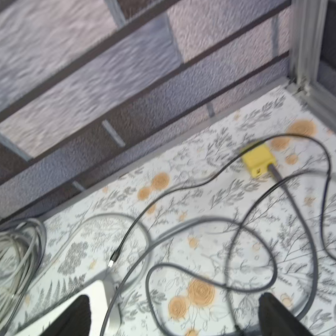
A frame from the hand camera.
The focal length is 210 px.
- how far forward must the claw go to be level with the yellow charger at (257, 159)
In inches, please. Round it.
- Roughly 10 in ahead of the tips.
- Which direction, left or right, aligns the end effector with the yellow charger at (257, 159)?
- The answer is right.
